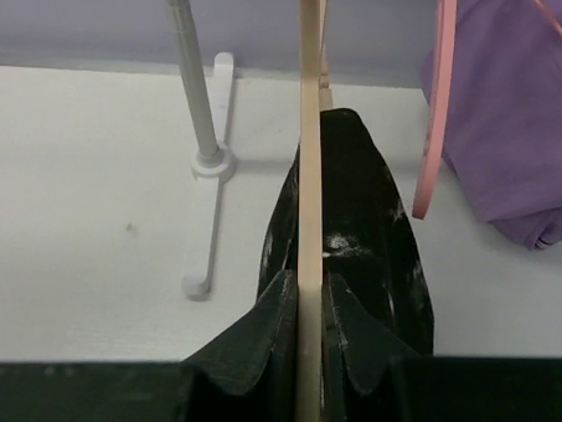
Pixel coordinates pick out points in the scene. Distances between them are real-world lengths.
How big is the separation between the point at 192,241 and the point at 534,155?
0.400 m

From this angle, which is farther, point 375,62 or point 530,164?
point 375,62

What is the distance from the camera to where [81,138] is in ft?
2.324

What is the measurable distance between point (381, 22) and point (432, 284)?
14.43 inches

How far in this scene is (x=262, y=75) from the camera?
0.753 metres

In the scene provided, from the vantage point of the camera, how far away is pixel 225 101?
28.02 inches

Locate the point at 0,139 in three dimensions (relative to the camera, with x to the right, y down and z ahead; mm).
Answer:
(-396, -101, 711)

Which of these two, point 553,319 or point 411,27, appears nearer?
point 553,319

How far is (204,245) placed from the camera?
0.610m

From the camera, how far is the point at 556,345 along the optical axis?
1.818 feet

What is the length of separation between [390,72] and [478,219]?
269 millimetres

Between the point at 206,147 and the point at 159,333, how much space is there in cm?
23.3

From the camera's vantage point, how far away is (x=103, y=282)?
1.996 ft

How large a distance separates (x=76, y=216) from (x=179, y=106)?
0.215 metres

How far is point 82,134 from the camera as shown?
0.711 metres

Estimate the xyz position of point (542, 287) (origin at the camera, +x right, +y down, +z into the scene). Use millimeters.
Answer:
(325, 95, 586)

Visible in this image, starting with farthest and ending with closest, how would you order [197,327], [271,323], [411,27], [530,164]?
1. [411,27]
2. [197,327]
3. [530,164]
4. [271,323]

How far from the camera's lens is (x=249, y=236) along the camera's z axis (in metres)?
0.630

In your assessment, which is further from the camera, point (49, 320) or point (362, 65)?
point (362, 65)

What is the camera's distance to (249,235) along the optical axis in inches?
24.84

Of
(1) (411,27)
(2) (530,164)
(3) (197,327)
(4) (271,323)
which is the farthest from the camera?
(1) (411,27)

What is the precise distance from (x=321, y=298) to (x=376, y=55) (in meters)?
0.670

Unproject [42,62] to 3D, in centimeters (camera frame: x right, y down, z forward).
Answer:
(-36.9, -23.0, 77.7)
